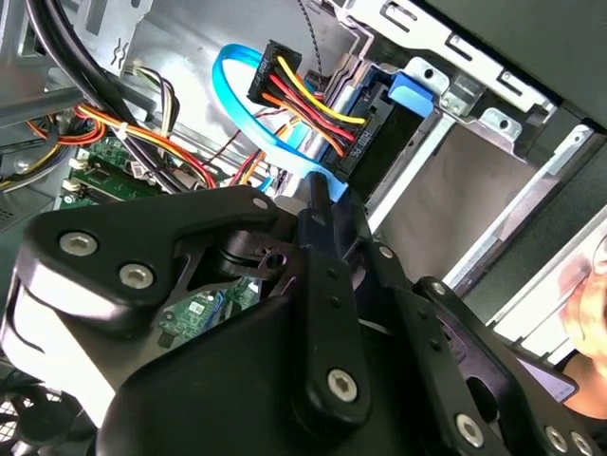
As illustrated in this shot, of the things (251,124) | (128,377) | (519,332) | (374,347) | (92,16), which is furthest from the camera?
(519,332)

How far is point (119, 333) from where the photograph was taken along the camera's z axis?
70 mm

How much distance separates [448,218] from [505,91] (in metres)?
0.11

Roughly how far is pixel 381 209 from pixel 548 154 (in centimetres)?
6.5

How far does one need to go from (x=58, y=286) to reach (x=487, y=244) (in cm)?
15.0

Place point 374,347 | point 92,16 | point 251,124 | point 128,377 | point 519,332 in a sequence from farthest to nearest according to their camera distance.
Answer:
1. point 519,332
2. point 92,16
3. point 251,124
4. point 374,347
5. point 128,377

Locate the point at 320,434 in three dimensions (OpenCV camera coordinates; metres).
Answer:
(0.003, 0.034, 0.062)

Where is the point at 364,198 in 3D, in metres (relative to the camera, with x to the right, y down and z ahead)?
(0.027, -0.012, 0.162)

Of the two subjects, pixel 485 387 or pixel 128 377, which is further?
pixel 485 387

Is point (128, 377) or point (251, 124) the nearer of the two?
point (128, 377)

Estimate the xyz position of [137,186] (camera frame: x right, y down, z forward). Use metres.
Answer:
(-0.130, -0.031, 0.295)

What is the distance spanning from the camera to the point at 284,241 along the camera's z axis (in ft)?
0.39

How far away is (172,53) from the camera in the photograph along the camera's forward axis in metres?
0.28

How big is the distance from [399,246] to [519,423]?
0.20m

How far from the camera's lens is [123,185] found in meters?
0.29

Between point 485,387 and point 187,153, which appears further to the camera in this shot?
point 187,153

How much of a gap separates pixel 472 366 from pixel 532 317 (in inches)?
13.45

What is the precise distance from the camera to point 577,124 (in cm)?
13.1

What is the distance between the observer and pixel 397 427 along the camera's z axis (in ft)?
0.23

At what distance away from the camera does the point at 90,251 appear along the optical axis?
71 mm

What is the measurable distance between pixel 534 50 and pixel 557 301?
1.106 ft

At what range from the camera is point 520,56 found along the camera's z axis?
11.8cm

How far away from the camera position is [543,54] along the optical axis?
11.8cm
